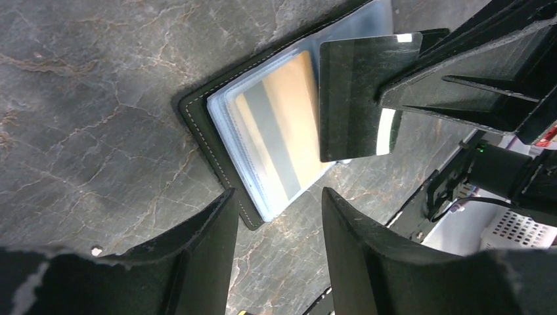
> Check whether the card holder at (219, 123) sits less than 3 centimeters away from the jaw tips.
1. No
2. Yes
1
